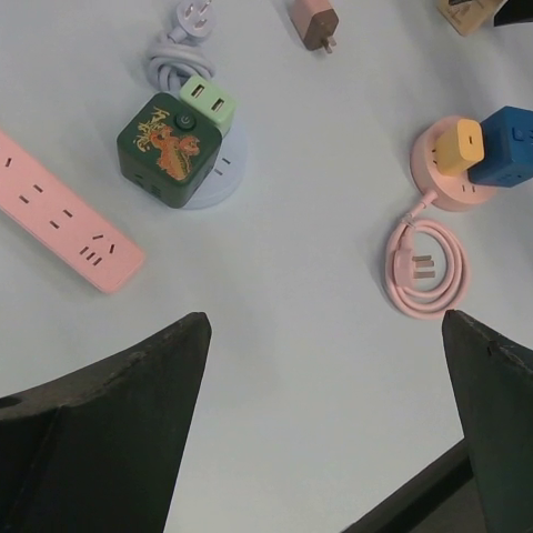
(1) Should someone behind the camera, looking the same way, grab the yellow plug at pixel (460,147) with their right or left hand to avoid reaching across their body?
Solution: Right
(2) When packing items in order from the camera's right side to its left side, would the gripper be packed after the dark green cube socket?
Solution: No
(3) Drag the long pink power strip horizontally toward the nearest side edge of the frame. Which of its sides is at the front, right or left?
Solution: Left
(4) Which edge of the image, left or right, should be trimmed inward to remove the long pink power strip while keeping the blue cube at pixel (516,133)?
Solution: Left
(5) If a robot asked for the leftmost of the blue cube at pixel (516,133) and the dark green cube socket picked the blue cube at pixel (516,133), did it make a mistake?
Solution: Yes
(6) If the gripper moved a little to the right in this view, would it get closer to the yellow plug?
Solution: Yes
